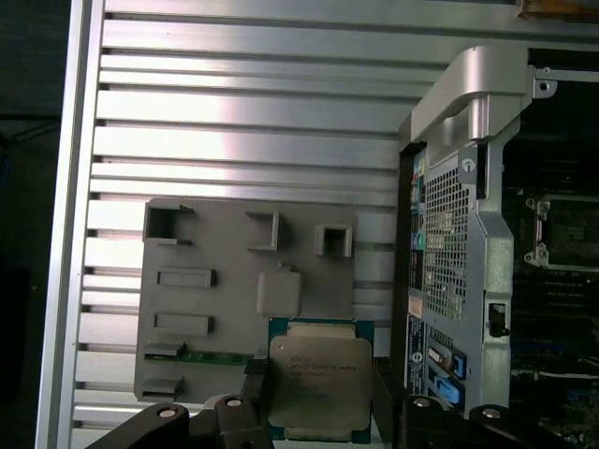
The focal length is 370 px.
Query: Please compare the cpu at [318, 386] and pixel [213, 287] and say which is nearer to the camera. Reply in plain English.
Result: Depth-wise, of the cpu at [318, 386] and pixel [213, 287], the nearer is the cpu at [318, 386].
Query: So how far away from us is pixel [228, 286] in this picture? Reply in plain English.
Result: The estimated depth of pixel [228, 286] from the camera is 38.2 cm.
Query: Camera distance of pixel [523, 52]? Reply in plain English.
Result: The distance from the camera to pixel [523, 52] is 22.5 cm.
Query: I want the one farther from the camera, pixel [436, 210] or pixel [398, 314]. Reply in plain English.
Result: Seen from the camera, of pixel [436, 210] and pixel [398, 314] the further one is pixel [398, 314].
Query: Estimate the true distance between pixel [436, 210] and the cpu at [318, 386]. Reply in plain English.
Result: The straight-line distance between pixel [436, 210] and the cpu at [318, 386] is 20.6 cm.
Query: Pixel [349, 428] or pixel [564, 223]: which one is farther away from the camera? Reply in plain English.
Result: Comparing pixel [349, 428] with pixel [564, 223], the object at greater depth is pixel [564, 223].
